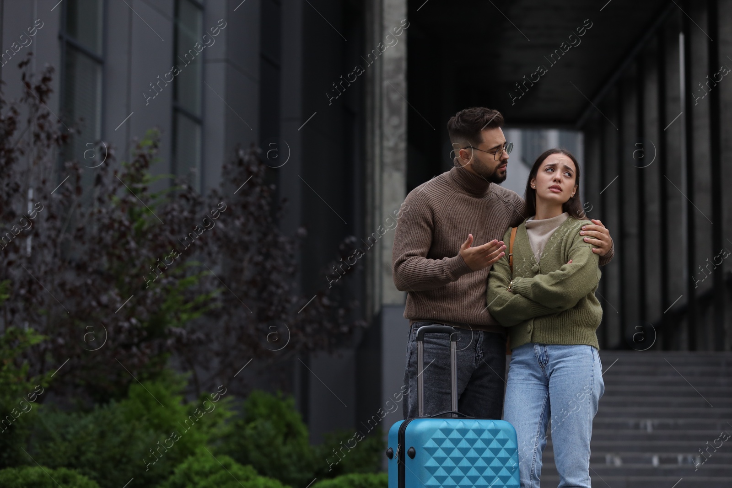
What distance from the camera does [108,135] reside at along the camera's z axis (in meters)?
22.0

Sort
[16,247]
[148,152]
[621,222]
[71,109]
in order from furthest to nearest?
[621,222] > [71,109] > [148,152] > [16,247]

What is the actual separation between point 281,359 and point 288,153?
25.6 ft

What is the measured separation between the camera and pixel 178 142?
25219 millimetres

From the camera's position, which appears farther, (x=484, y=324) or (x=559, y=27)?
(x=559, y=27)

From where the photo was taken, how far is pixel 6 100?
1727cm

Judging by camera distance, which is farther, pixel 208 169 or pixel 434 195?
pixel 208 169

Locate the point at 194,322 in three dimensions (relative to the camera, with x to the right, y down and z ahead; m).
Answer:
(-2.05, 0.94, 21.22)

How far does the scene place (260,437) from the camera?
17859 mm

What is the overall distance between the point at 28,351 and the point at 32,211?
124 cm

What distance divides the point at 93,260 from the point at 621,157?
42.1 m

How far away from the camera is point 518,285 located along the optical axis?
699 centimetres

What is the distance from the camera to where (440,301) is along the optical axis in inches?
284

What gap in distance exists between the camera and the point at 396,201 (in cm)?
2316

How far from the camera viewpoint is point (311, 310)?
21875 mm

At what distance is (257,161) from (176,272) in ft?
10.1

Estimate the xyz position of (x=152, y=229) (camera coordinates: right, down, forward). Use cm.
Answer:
(-213, -14, 1764)

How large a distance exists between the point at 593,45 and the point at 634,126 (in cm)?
913

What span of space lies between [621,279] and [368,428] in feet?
112

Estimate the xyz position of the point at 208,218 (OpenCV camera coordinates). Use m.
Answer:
(-1.71, -0.27, 19.25)

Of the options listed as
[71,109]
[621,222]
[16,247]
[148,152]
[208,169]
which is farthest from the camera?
[621,222]

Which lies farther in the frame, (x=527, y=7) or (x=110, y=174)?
(x=527, y=7)

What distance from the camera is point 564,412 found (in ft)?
22.3
